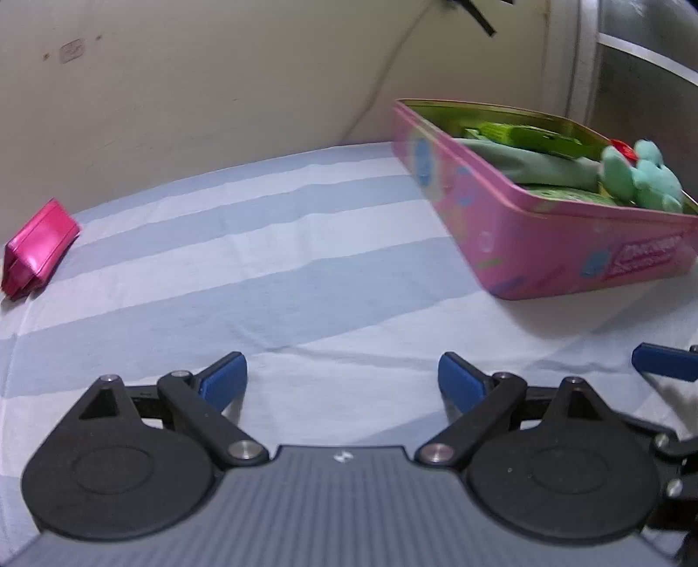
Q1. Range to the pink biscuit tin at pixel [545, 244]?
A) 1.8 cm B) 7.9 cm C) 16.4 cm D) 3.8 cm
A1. C) 16.4 cm

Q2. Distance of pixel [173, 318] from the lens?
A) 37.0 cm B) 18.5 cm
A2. B) 18.5 cm

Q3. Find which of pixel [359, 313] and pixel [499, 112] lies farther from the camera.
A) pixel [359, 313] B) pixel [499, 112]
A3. B) pixel [499, 112]

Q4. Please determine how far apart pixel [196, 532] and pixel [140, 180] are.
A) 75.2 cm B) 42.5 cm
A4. B) 42.5 cm

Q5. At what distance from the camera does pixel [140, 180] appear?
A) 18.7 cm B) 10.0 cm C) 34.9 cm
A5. C) 34.9 cm

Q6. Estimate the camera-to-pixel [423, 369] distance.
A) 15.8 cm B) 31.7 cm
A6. A) 15.8 cm

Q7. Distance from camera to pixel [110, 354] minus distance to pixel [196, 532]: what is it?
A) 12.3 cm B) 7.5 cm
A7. A) 12.3 cm

